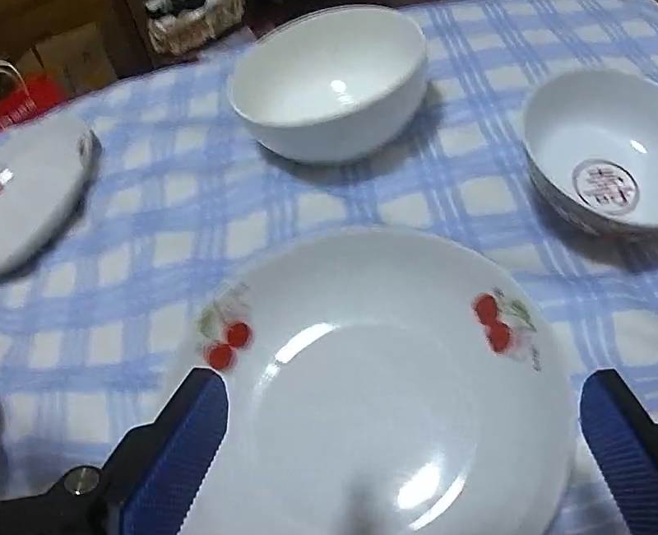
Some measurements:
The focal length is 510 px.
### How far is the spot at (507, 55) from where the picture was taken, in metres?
It's about 0.363 m away.

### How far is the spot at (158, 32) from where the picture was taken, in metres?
It's about 1.186 m away.

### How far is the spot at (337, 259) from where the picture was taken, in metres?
It's about 0.255 m away.

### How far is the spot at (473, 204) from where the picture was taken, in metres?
It's about 0.286 m away.

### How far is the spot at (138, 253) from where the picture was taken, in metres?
It's about 0.322 m away.

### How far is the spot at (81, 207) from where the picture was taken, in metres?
It's about 0.375 m away.

